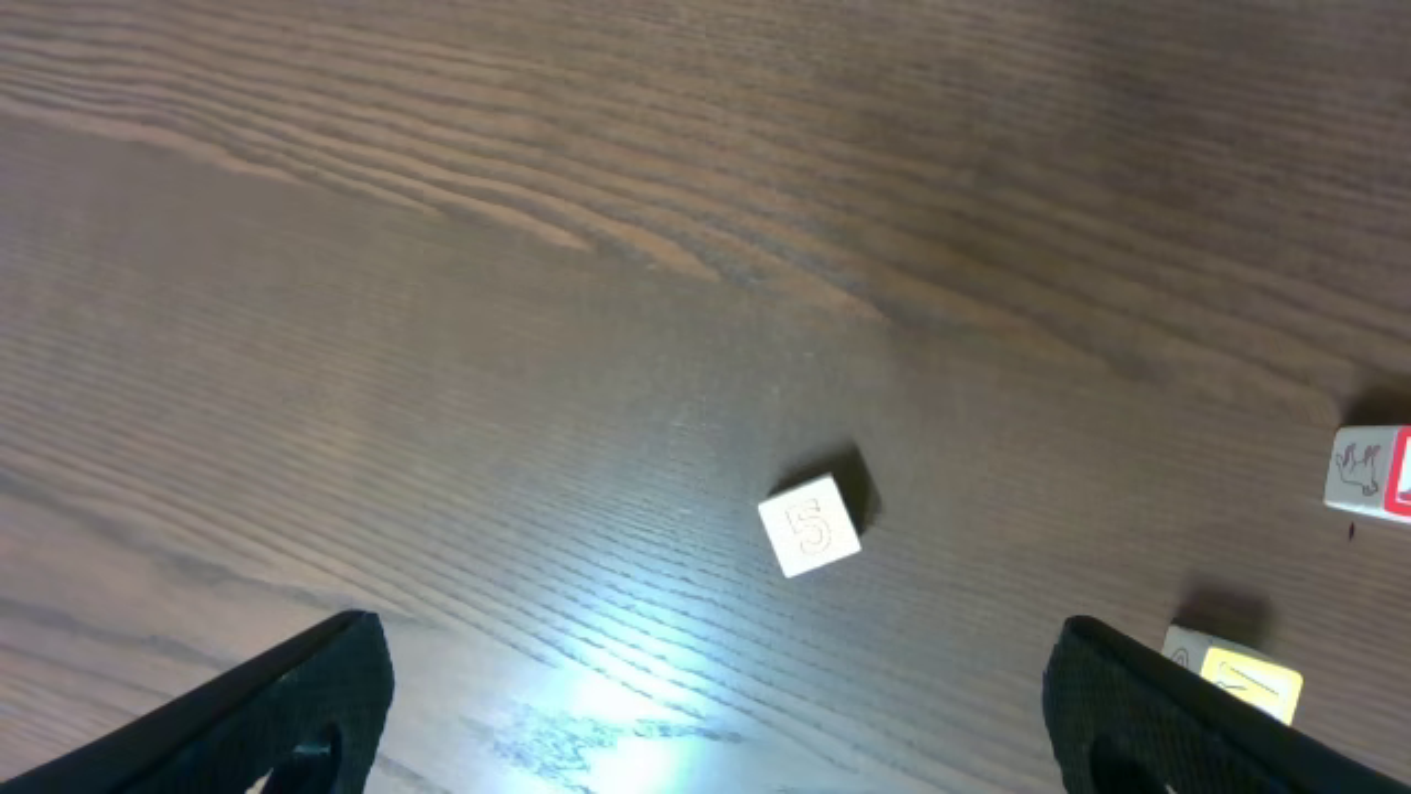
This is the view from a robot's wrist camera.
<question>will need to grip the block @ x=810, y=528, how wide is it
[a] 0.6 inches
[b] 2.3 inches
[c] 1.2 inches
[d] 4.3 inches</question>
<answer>[c]</answer>
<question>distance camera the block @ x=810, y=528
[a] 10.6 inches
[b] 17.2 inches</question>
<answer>[a]</answer>
